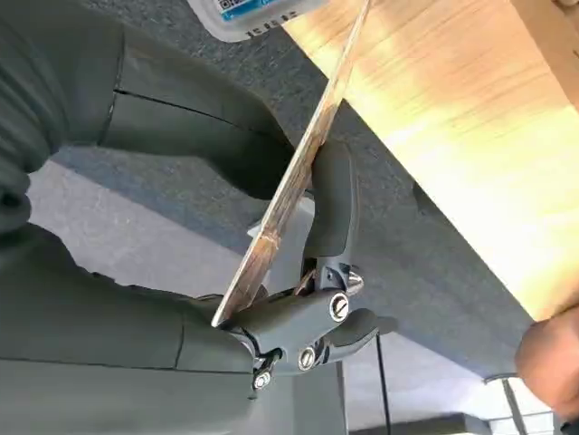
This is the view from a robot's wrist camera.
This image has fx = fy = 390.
Question: Okay, how far behind the point at [327, 21] does the point at [282, 275] sit? I need it in cm.
Answer: 114.7

Question: Depth reading at the point at [412, 156]? I need it in cm.
Answer: 24.0

Question: Report the depth difference of the point at [488, 309] with respect to the point at [492, 21]. I need it in cm.
Answer: 204.8

Question: Compute the depth of the point at [417, 81] in camera coordinates. I need it in cm.
Answer: 19.8

Question: please estimate depth for the point at [384, 335]
I need it in cm.
Answer: 252.9

